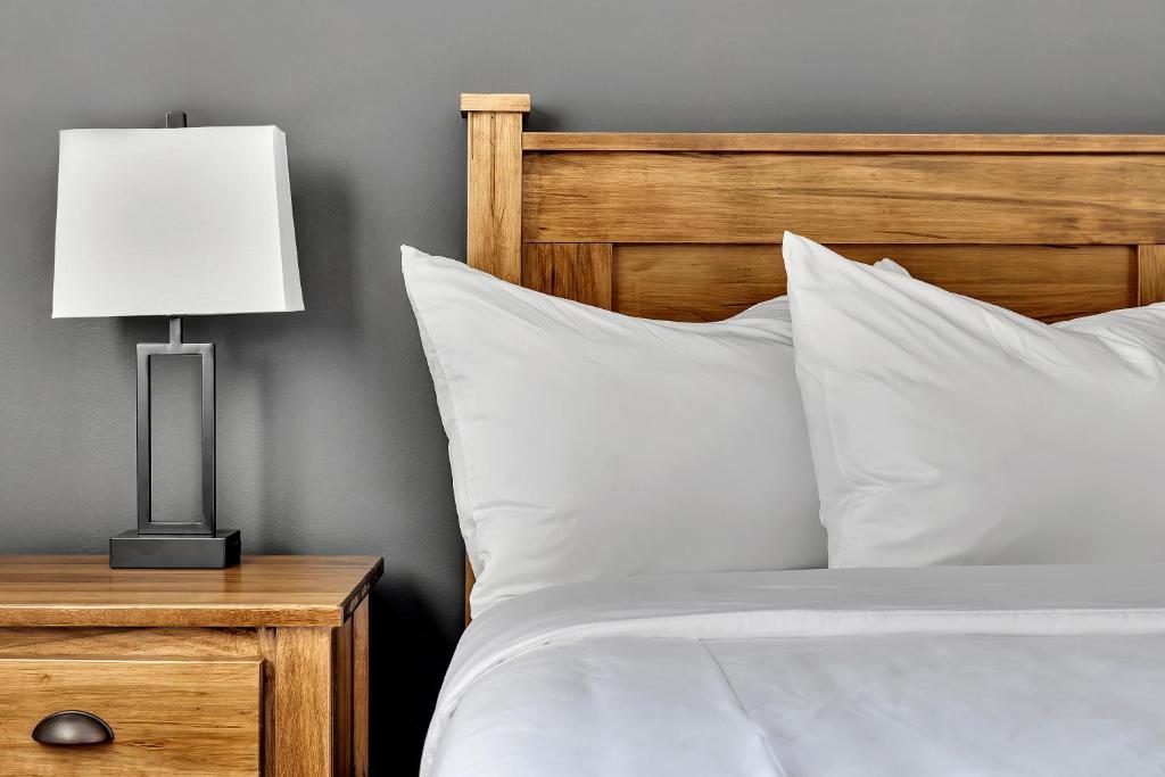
Q: distance between the table lamp at (175, 267) and the dark metal drawer pull at (73, 728)? Reply in plain English. My estimate is 0.60 metres.
Please give distance of the vertical wood post of headboard at (494, 197) from pixel (743, 192). Reply in plain English. Best guess: 0.37 metres.
Length of the straight line joining the wood grain panel at (939, 265) and pixel (311, 397)? Reply in plain English. About 0.97 metres, straight-line.
The lamp base plate at (175, 551) from the white pillow at (614, 435), distance? Reply in plain English. Close to 0.64 metres.
Estimate how far from the lens the wood grain panel at (939, 265) is. Reply in plain English. The wood grain panel at (939, 265) sits about 2.10 metres away.
Determine whether the vertical wood post of headboard at (494, 197) is positioned at a distance of less than 1 metre from the camera. Yes or no? no
the depth at the lamp base plate at (175, 551)? Reply in plain English. Maybe 1.92 metres.
